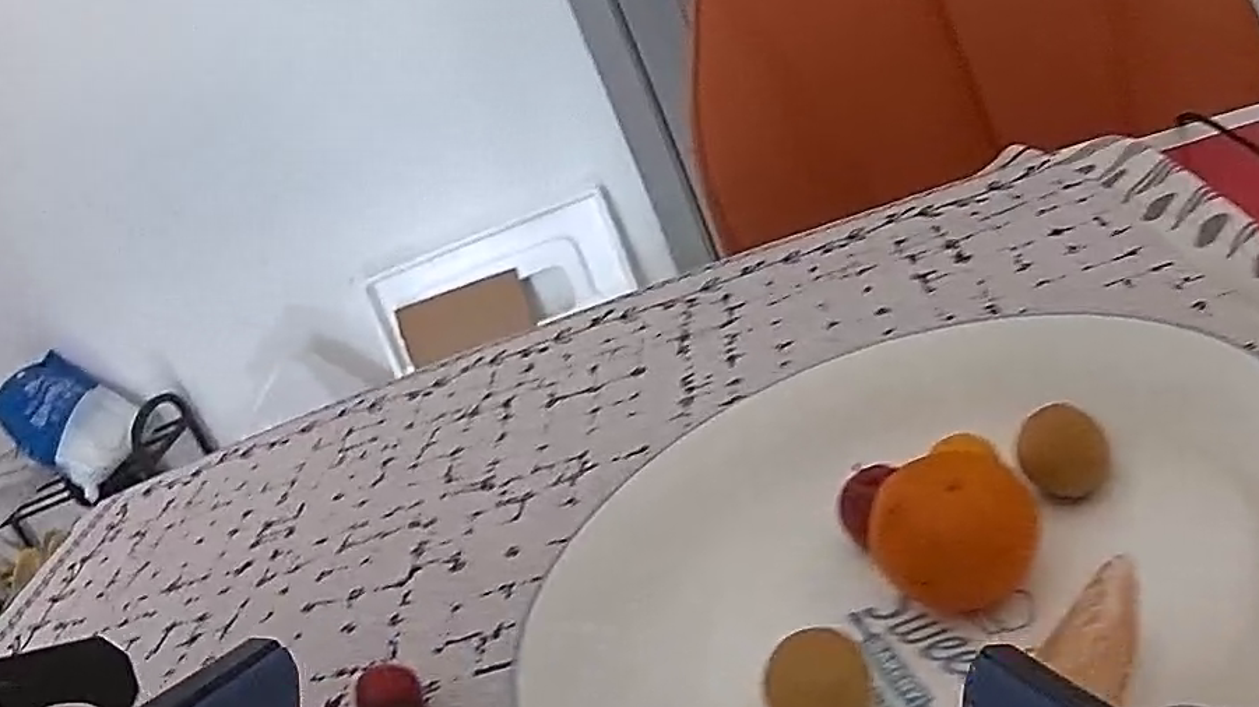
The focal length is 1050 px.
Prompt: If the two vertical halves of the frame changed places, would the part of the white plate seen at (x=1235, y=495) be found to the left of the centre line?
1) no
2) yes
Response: 2

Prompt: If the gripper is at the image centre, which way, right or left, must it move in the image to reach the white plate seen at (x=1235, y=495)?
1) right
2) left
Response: 1

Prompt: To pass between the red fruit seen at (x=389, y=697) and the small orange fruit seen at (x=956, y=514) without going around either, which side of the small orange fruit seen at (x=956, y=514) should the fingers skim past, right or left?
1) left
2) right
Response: 1

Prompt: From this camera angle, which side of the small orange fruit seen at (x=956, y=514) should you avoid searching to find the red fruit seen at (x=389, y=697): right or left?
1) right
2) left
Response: 1

